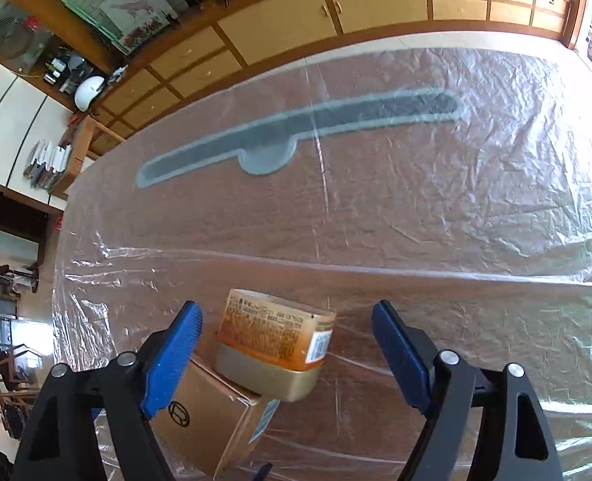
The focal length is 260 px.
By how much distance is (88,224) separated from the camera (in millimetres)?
232

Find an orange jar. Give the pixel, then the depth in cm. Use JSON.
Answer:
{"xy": [276, 336], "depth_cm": 9.2}

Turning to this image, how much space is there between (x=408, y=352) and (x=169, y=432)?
4.70 inches

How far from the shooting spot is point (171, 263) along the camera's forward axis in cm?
17.1

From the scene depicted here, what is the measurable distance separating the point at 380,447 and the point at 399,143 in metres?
0.172

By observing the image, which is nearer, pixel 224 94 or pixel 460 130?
pixel 460 130

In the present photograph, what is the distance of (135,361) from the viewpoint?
6.7 centimetres

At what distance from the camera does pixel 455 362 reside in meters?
0.066

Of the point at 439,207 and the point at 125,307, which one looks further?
the point at 125,307

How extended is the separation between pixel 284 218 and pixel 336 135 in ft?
0.204

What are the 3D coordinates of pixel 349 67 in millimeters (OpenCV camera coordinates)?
(42, -131, 163)

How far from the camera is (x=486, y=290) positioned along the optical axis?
4.11 inches

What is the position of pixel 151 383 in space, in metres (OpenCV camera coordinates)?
(-0.045, 0.045, 0.063)

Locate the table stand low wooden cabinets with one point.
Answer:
(344, 10)

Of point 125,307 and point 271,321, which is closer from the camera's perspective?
point 271,321

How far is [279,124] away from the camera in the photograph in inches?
6.63

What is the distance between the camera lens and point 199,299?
0.156m

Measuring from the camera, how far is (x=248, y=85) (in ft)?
0.627

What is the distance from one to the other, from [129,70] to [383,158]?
66.44 inches
